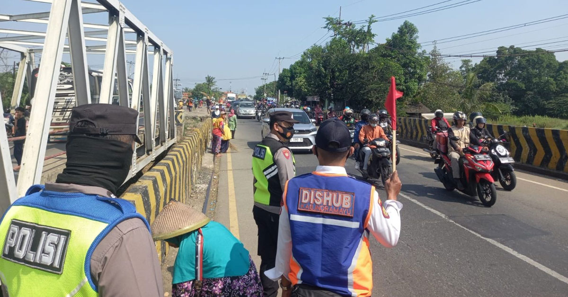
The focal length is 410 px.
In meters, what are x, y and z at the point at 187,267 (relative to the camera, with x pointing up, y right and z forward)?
(-0.68, -0.55, 2.34)

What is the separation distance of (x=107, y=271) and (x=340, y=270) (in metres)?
1.03

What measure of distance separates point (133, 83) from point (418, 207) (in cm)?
495

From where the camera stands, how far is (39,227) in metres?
1.37

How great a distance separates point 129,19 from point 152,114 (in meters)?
1.92

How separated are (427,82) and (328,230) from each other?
40110 millimetres

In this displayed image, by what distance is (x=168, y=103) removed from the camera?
339 inches

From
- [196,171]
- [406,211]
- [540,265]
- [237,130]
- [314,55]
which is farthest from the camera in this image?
[314,55]

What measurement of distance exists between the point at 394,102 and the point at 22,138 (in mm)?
2749

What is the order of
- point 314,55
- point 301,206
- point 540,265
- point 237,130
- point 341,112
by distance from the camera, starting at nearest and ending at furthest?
point 301,206 → point 540,265 → point 237,130 → point 341,112 → point 314,55

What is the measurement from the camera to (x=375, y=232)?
6.39 feet

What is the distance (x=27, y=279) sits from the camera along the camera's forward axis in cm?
137

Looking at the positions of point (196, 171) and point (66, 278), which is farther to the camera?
point (196, 171)

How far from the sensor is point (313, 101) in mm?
48312

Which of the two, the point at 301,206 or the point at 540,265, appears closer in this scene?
the point at 301,206

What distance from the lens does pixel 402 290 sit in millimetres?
4004

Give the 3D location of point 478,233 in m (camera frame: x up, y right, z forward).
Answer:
(-1.17, 2.67, 5.63)

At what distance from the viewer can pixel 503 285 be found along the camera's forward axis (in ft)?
13.3

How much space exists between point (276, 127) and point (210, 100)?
38.4 meters

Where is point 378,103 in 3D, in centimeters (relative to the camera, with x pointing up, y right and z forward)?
(327, 687, 2972)

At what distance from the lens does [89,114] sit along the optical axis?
1497mm

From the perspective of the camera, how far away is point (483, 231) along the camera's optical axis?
5.71 m

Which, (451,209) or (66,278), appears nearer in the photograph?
(66,278)
